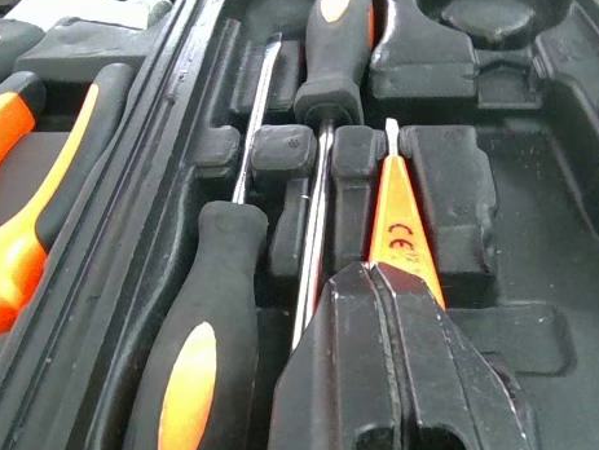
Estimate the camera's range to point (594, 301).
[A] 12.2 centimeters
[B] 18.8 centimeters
A
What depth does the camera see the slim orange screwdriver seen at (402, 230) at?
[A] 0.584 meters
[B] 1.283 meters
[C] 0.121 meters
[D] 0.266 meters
C
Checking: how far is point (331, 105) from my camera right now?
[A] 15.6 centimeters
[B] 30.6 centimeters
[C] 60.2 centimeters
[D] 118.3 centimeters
A
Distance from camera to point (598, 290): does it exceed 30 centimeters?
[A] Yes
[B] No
B
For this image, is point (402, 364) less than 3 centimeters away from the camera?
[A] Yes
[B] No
B
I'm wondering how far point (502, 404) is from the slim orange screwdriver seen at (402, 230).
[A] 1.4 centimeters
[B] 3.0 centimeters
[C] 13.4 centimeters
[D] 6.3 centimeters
D
